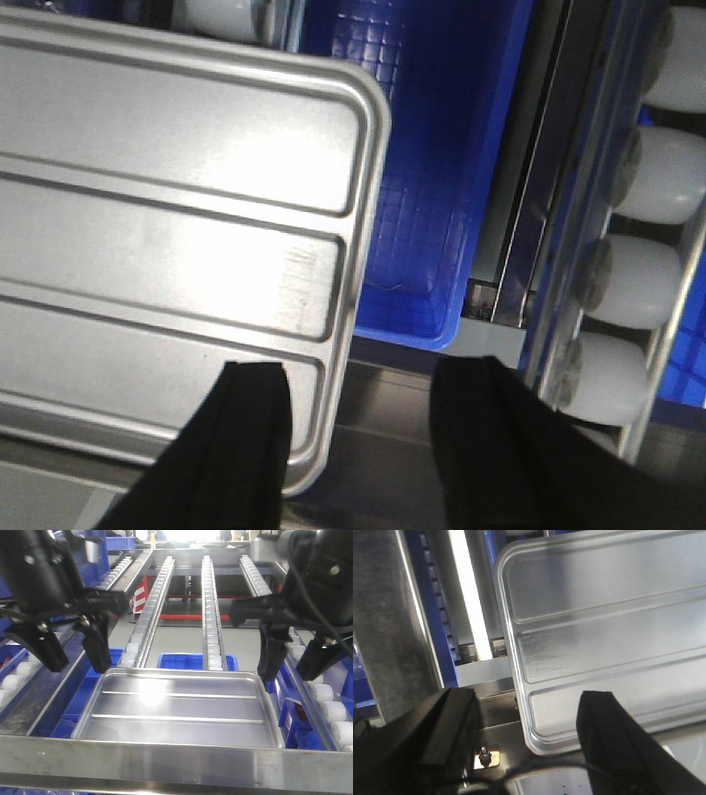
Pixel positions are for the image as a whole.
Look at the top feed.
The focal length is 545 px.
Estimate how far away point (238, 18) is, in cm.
16.0
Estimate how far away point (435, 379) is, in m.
0.103
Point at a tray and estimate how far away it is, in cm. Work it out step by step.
Location: (166, 222)
Edge pixels: (130, 461), (201, 38)
Size in the image = √((201 − 130)² + (461 − 38)²) = 429 px
Actual size ≈ 13.2 cm
Distance = focal length × actual size / size in the image = 545 × 13.2 / 429 = 16.8 cm
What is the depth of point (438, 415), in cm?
9.9
